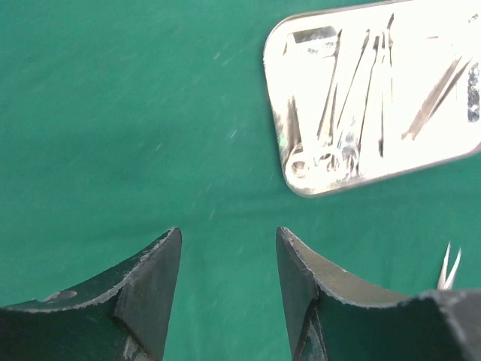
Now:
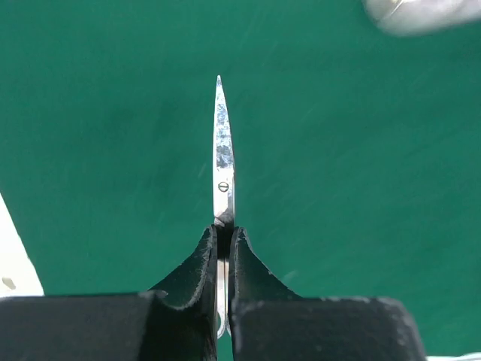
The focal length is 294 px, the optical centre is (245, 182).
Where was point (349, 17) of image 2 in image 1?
[267, 187]
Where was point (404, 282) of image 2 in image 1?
out of view
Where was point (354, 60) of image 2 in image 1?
[272, 213]
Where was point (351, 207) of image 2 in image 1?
[276, 311]
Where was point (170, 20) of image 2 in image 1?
[139, 191]
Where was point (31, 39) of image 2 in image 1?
[26, 205]
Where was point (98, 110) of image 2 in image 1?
[77, 253]
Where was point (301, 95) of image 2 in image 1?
[235, 237]
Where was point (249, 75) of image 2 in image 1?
[198, 226]
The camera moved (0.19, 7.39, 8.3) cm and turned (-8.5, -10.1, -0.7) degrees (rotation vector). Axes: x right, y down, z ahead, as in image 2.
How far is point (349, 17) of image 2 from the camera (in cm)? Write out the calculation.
In image 1: (267, 187)
Lens distortion: small
Corrected for the turn = (267, 187) rotated by (8.5, 10.1, 0.7) degrees = (321, 143)
Shift in y = 143 − 17 = 126 px
Pixels from centre = 143 − 182 = -39 px
Depth = (focal length × move down − pixels from centre × move ahead) ÷ shift = (294 × 7.39 − (-39) × 8.3) ÷ 126 = (2172.66 − (-323.7)) ÷ 126 = 2496.36 ÷ 126 = 19.8 cm
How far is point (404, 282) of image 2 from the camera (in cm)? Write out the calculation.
In image 1: out of view, so can't triangulate
Depth by eye ≈ 27.1 cm
